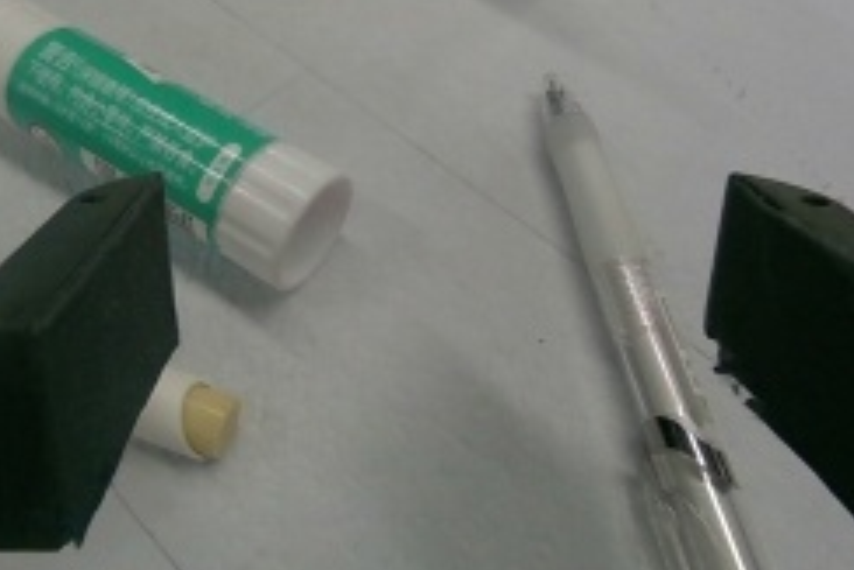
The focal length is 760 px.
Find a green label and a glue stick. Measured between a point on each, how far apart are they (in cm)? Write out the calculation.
Green label: pixel (92, 103), depth ≈ 15.0 cm
Glue stick: pixel (257, 197), depth ≈ 13.6 cm
Difference in the image plane ≈ 3.9 cm
Depth difference = 15.0 - 13.6 = 1.4 cm
Distance = √(difference in the image plane² + depth difference²) = √(3.9² + 1.4²) = 4.1 cm
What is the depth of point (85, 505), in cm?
7.1
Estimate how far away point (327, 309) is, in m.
0.150
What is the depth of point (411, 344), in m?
0.146
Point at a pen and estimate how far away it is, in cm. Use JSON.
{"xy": [701, 536], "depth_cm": 11.9}
